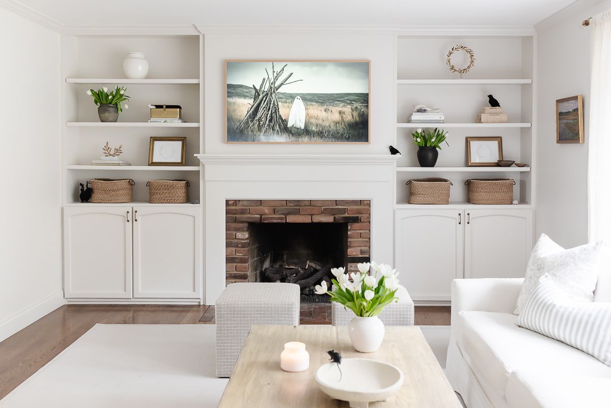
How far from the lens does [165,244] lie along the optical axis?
15.1ft

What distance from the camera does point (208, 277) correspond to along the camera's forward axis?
180 inches

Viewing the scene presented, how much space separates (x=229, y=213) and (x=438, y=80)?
7.04ft

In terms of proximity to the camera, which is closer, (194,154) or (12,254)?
(12,254)

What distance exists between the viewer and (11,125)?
3867 millimetres

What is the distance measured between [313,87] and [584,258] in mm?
2613

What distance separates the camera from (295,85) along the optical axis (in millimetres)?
4536

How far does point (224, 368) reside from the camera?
122 inches

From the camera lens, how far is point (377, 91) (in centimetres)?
454

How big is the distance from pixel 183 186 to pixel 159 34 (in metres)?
1.33

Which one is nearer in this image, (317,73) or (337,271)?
(337,271)

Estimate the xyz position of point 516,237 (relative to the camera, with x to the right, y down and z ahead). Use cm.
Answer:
(183, 29, 458)

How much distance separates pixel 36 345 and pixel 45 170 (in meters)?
1.48

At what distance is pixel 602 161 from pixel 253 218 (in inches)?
105

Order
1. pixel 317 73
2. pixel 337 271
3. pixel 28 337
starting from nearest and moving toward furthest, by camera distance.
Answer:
pixel 337 271 → pixel 28 337 → pixel 317 73

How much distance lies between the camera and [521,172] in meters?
4.85

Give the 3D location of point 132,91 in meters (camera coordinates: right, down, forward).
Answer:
(-1.61, -1.04, 4.90)

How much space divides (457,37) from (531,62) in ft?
2.24

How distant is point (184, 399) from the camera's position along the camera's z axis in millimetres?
2833

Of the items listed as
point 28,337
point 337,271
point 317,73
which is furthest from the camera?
point 317,73

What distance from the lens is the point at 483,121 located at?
4629 mm

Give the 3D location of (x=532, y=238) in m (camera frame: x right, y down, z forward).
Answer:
(1.98, 0.30, 4.58)
